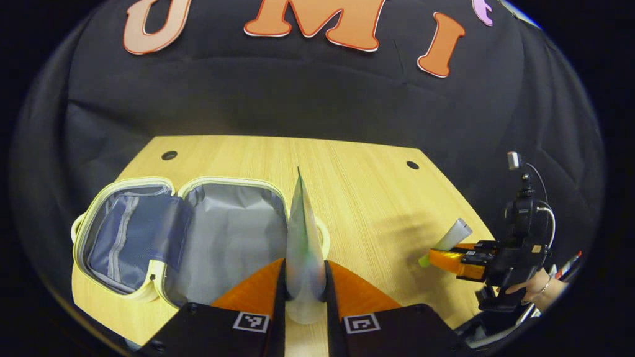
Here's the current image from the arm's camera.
> i need the depth for the wooden table @ column 357, row 198
506 mm
> Depth check: is point column 292, row 108 in front of the large pale tube @ column 303, row 241 from the camera's point of view?
no
> Please determine how far apart point column 377, row 201 and the wooden table @ column 357, row 198 are.
56 mm
